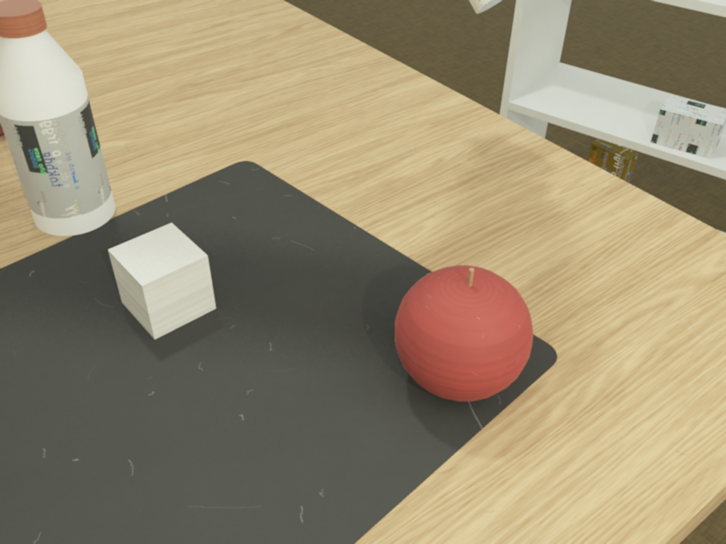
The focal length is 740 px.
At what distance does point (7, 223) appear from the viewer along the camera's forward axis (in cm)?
52.7

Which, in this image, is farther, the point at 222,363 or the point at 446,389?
the point at 222,363

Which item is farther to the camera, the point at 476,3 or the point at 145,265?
the point at 476,3

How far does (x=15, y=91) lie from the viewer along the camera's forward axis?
0.447 meters

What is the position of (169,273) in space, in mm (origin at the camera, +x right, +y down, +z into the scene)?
(-111, 1, 421)

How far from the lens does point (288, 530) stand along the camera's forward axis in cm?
34.4

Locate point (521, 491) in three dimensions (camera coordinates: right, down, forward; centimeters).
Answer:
(7.8, 10.8, 36.2)

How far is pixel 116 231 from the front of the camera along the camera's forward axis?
0.520 m

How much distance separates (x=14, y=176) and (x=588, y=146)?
1679 mm

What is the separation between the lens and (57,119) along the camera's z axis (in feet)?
1.519

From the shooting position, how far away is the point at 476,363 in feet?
1.192

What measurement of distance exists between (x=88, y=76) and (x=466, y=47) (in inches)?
76.63

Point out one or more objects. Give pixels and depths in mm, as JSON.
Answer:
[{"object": "bottle", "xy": [50, 126], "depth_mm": 463}]

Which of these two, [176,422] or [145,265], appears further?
[145,265]

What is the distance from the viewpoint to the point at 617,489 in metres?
0.364

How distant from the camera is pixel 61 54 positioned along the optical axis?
460 millimetres

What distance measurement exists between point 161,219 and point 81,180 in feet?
0.201

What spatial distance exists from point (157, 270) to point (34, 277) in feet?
0.373
